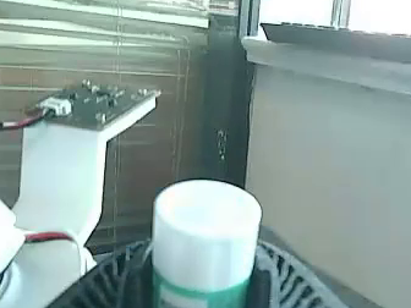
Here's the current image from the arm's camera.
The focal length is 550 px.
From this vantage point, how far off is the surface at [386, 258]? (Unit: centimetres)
59.3 centimetres
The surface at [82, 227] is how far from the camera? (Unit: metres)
0.197 metres
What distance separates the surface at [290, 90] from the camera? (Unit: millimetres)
696 millimetres
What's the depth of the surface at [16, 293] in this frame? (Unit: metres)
0.180 metres
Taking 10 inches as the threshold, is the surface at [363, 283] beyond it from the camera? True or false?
true
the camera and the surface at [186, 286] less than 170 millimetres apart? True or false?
true
